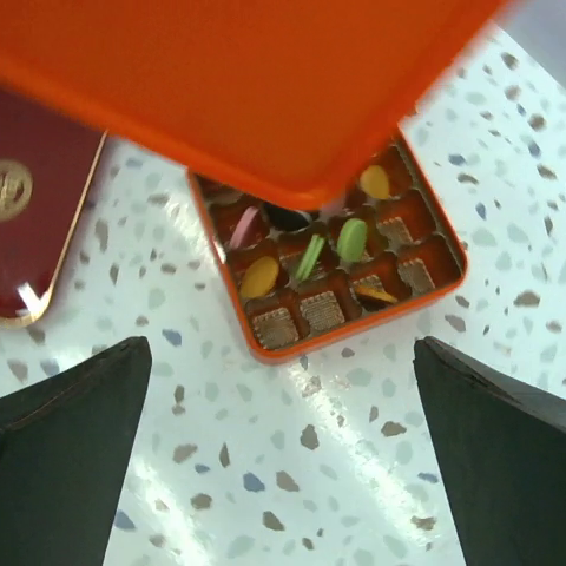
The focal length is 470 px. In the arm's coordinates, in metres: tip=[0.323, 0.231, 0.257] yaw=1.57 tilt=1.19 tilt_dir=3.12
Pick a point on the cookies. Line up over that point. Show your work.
Cookies: pixel (351, 239)
Where the gripper would land: (272, 404)
Offset right in the image ≈ 0.064 m
Offset up in the image ≈ 0.126 m
Image right, in the arm's axes = (cos(yaw), sin(yaw)) = (cos(1.57), sin(1.57)) = (0.001, 1.000)
Image up, in the arm's axes = (-sin(yaw), cos(yaw)) = (-1.000, 0.001)
Move = offset right × image right + offset up × image up = 0.064 × (0.001, 1.000) + 0.126 × (-1.000, 0.001) = (-0.126, 0.064) m
Target = tip + move = (0.323, 0.231) + (-0.126, 0.064) = (0.197, 0.295) m
Length of the move = √((-0.126)² + 0.064²) = 0.141 m
Already lined up (within 0.02 m)? 0.141 ≥ 0.02, so no
